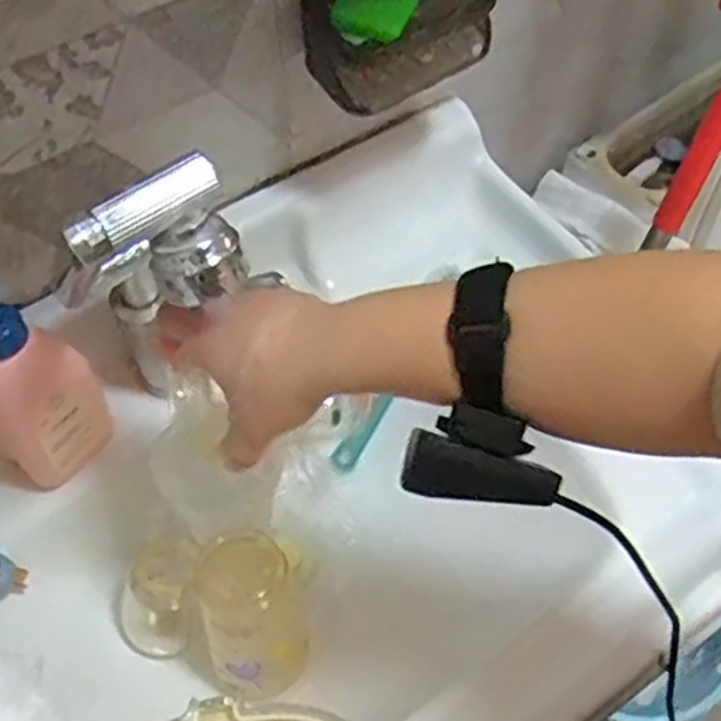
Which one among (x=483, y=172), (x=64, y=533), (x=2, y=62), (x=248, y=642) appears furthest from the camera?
(x=483, y=172)

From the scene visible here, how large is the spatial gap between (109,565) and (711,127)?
616mm

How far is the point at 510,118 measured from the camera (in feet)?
2.917

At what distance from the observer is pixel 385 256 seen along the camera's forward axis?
0.773 m

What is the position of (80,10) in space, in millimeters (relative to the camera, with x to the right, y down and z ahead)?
(-171, -214, 518)

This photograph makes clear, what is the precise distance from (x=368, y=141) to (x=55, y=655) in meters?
0.511

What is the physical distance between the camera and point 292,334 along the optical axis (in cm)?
41.9

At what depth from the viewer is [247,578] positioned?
59.9 cm

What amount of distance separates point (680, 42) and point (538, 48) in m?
0.195

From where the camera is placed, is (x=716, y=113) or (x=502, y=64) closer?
(x=716, y=113)

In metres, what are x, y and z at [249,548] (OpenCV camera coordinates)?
(-0.081, 0.137, 0.603)

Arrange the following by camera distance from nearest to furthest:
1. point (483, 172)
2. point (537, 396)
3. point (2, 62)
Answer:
point (537, 396) → point (2, 62) → point (483, 172)

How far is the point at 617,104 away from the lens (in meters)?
0.927

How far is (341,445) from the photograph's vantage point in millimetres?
763

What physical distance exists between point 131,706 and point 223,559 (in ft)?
0.524

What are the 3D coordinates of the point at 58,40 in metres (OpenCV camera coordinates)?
(-0.187, -0.199, 0.524)

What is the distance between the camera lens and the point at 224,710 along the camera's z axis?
1.529 feet

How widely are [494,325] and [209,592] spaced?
32.5 cm

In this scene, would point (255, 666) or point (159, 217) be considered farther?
point (255, 666)

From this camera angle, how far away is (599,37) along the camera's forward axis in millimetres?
852

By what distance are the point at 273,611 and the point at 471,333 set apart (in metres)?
0.326

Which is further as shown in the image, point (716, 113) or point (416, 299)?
point (716, 113)

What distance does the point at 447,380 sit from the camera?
38.2 cm
